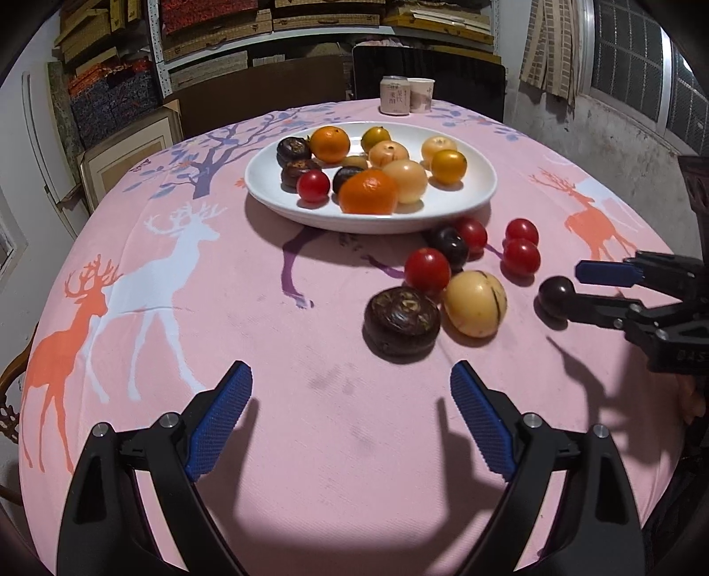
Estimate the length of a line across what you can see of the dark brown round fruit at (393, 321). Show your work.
Actual size ≈ 4.2 cm
Endpoints: (364, 320), (440, 324)
Apparent size = sqrt((440 - 364)^2 + (324 - 320)^2) = 76 px
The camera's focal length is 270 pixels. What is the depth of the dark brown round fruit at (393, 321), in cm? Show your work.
Depth = focal length * actual size / apparent size = 270 * 4.2 / 76 = 14.9 cm
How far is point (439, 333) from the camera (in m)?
0.156
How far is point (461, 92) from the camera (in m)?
1.168
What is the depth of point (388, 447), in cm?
11.5
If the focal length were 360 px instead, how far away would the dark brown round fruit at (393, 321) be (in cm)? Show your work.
Depth = focal length * actual size / apparent size = 360 * 4.2 / 76 = 19.9 cm
